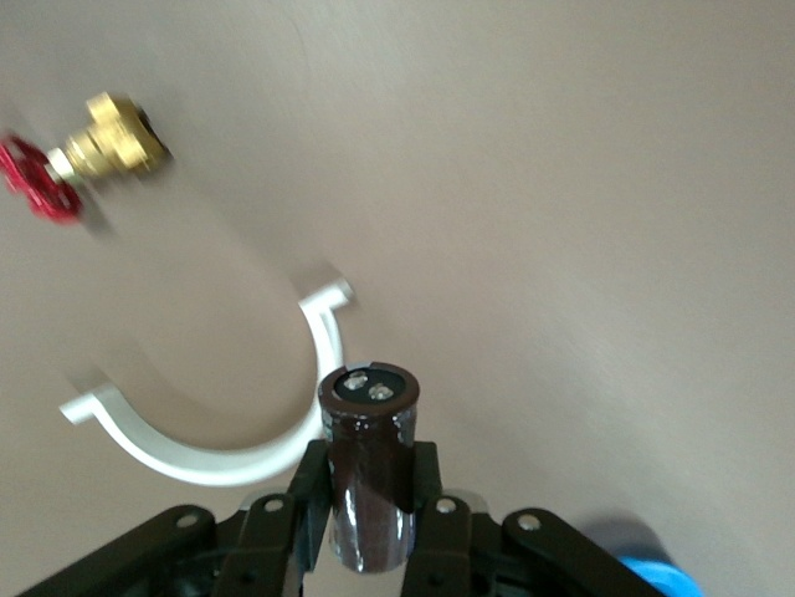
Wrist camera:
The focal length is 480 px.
What's the grasp width for the dark cylindrical capacitor?
[A] 2.4 cm
[B] 5.4 cm
[C] 11.8 cm
-> A
Work out how long the dark cylindrical capacitor is.
[A] 12.2 cm
[B] 6.5 cm
[C] 42.3 cm
[D] 22.7 cm
-> B
I want the one farther from the camera, the dark cylindrical capacitor or the white curved clip.
[A] the white curved clip
[B] the dark cylindrical capacitor
-> A
